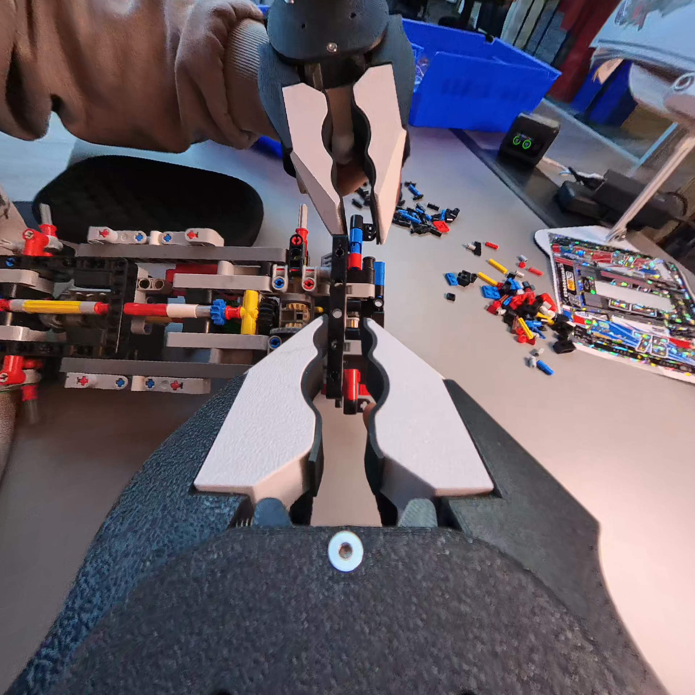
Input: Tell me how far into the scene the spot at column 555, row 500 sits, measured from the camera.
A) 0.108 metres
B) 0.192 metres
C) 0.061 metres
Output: C) 0.061 metres
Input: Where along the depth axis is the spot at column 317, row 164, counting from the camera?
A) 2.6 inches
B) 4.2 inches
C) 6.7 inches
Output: C) 6.7 inches
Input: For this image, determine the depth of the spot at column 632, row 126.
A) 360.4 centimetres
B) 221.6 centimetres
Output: A) 360.4 centimetres
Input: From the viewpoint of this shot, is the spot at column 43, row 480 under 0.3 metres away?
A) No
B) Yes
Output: B) Yes
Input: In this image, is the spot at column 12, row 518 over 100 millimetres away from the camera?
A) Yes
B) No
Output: A) Yes
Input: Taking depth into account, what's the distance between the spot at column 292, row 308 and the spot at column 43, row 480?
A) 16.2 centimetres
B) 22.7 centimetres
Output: A) 16.2 centimetres
